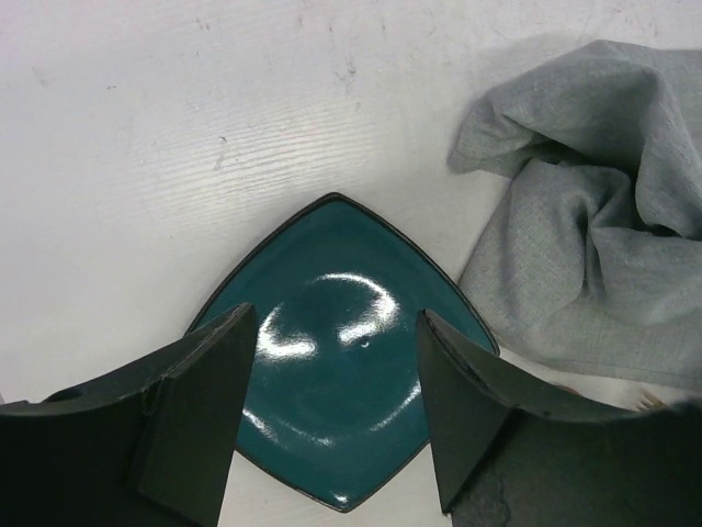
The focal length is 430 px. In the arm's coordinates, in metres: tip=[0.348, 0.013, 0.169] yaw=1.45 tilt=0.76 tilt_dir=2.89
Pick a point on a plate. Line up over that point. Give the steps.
Plate: at (337, 286)
Where the gripper would land: (317, 266)
Offset right in the picture ≈ 0.013 m
Offset up in the picture ≈ -0.013 m
Picture right, in the arm's axes = (cos(yaw), sin(yaw)) = (cos(1.45), sin(1.45)) = (0.121, 0.993)
Picture up, in the arm's axes = (-sin(yaw), cos(yaw)) = (-0.993, 0.121)
Move = offset right · picture right + offset up · picture up = 0.013 · (0.121, 0.993) + (-0.013) · (-0.993, 0.121) = (0.014, 0.011) m
Target = tip + move = (0.348, 0.013) + (0.014, 0.011) = (0.362, 0.024) m
Length of the move = √(0.014² + 0.011²) = 0.018 m
Already lined up (within 0.02 m)? 0.018 < 0.02, so yes
